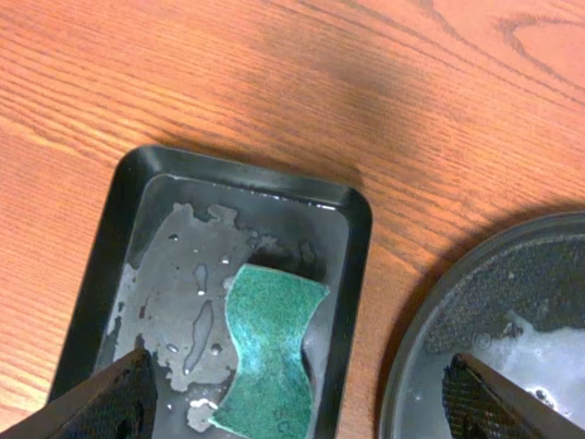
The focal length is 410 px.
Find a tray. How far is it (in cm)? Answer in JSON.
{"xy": [206, 215], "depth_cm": 32.6}
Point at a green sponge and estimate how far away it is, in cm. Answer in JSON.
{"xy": [262, 411], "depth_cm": 27.2}
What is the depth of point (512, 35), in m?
0.38
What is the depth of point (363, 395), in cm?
30.7
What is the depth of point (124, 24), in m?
0.36
